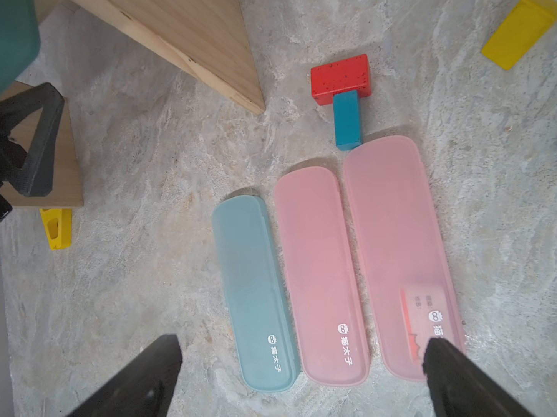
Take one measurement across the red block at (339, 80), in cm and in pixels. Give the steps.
Real span ~ 6.0 cm
Opposite edges: (311, 86), (369, 74)
Apparent span = sqrt((369 - 311)**2 + (86 - 74)**2) = 59 px
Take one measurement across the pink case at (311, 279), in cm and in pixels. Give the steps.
Real span ~ 8.1 cm
Opposite edges: (286, 284), (353, 272)
Apparent span = sqrt((353 - 286)**2 + (284 - 272)**2) = 68 px
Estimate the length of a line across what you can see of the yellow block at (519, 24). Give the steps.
Real span ~ 3.0 cm
Opposite edges: (508, 14), (536, 41)
Apparent span = sqrt((536 - 508)**2 + (41 - 14)**2) = 39 px
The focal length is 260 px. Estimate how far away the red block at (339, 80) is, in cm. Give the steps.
Distance = focal length * real span / apparent span = 260 * 6.0 / 59 = 26.4 cm
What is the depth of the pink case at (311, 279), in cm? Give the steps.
Distance = focal length * real span / apparent span = 260 * 8.1 / 68 = 31.0 cm
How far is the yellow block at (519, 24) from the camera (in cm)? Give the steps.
Distance = focal length * real span / apparent span = 260 * 3.0 / 39 = 20.0 cm
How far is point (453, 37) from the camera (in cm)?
24.8
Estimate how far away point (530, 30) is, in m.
0.208
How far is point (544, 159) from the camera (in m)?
0.222
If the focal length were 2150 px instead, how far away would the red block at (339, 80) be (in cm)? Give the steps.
Distance = focal length * real span / apparent span = 2150 * 6.0 / 59 = 218.6 cm
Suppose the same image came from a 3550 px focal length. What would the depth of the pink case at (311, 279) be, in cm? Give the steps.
Distance = focal length * real span / apparent span = 3550 * 8.1 / 68 = 422.9 cm
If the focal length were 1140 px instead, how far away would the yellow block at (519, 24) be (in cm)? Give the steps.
Distance = focal length * real span / apparent span = 1140 * 3.0 / 39 = 87.7 cm
